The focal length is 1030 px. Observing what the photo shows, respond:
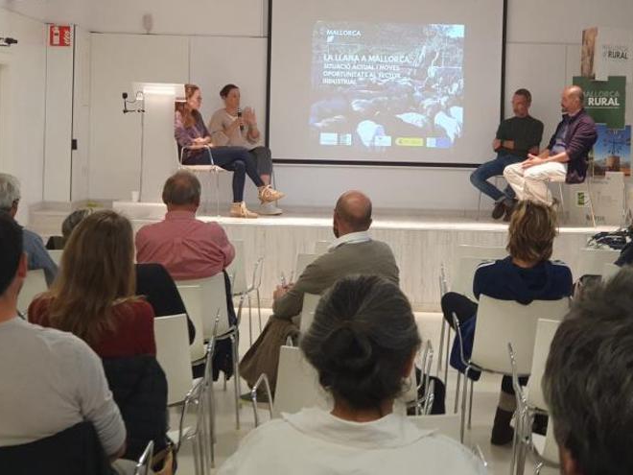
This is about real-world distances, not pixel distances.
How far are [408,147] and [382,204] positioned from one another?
73 centimetres

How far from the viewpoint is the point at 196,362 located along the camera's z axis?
4.60 m

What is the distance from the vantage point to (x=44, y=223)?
36.4 ft

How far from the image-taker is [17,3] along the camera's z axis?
10.7 meters

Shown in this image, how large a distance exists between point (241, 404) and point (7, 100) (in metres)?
6.23

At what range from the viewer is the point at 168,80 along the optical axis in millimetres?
12048

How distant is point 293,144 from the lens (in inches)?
469

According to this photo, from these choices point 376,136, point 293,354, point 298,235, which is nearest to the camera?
point 293,354

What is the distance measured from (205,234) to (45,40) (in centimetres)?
711

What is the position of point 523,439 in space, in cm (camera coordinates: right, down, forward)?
(68, 66, 338)

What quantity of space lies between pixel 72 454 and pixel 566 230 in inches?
309

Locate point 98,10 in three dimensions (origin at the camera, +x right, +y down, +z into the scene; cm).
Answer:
(-255, -266, 1206)

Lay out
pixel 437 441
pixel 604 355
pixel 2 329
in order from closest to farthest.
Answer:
pixel 604 355 < pixel 437 441 < pixel 2 329

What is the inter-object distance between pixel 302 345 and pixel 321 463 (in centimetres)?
28

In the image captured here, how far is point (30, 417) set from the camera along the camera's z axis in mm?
2289

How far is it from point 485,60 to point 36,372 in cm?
1018

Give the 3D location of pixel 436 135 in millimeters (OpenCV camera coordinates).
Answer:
(1392, -1176, 11902)

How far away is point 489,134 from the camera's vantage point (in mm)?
11857

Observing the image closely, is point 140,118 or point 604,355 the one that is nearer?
point 604,355

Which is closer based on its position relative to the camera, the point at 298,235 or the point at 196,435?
the point at 196,435

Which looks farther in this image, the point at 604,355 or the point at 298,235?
the point at 298,235

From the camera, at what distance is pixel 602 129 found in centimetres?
1156

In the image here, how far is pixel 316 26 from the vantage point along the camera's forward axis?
11.8 metres
